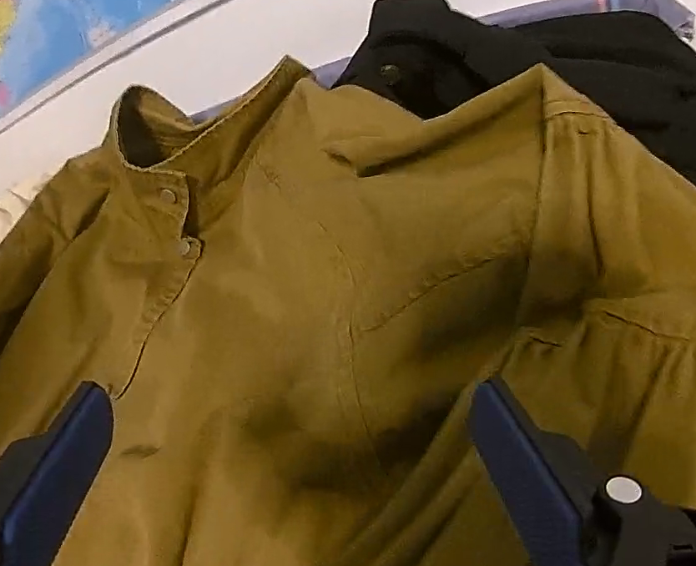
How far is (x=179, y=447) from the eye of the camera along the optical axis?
21.6cm

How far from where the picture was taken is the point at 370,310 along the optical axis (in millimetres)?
210

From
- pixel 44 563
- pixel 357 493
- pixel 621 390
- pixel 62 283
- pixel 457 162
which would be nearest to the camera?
pixel 44 563

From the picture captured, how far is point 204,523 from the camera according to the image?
0.602 ft

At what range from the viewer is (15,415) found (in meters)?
0.288

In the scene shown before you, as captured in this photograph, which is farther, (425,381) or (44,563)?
(425,381)

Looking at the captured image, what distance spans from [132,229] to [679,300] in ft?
1.143

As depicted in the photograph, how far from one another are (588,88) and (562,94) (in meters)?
0.092

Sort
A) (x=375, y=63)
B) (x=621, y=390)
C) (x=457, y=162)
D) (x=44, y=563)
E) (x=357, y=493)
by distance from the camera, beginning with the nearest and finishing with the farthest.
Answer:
(x=44, y=563), (x=621, y=390), (x=357, y=493), (x=457, y=162), (x=375, y=63)

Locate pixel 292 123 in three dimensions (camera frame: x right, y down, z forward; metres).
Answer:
(-0.033, -0.097, 0.304)

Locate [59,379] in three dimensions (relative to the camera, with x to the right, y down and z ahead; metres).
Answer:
(-0.191, 0.068, 0.303)

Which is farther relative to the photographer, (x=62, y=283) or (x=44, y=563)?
(x=62, y=283)

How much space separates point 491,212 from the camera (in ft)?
0.628

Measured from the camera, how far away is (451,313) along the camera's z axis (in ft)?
0.616

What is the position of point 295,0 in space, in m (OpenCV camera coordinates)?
(-0.039, -0.232, 0.378)

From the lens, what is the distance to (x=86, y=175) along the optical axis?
0.382 metres

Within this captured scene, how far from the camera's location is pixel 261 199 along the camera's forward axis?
304 mm

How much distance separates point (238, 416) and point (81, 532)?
0.326 ft

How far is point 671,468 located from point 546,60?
227 millimetres

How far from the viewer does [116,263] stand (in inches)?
13.99

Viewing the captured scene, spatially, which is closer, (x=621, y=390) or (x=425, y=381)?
(x=621, y=390)

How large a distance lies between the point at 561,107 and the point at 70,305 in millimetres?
342

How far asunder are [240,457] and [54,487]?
130 millimetres
